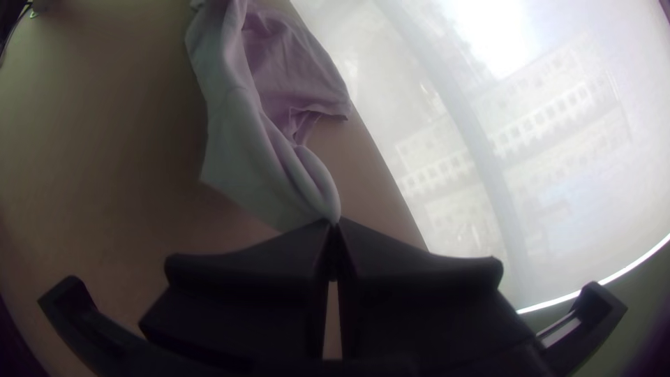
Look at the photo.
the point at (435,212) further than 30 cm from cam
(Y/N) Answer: Y
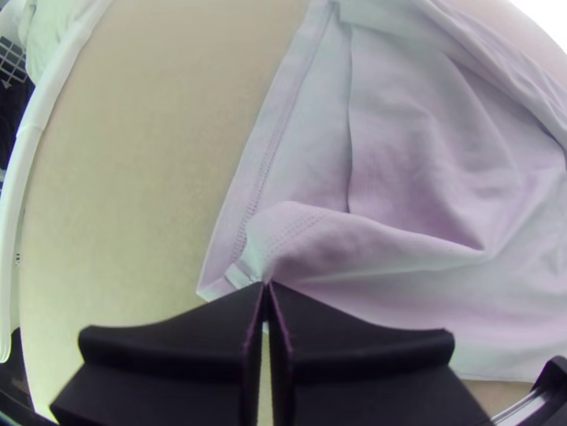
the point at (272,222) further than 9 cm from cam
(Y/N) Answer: Y
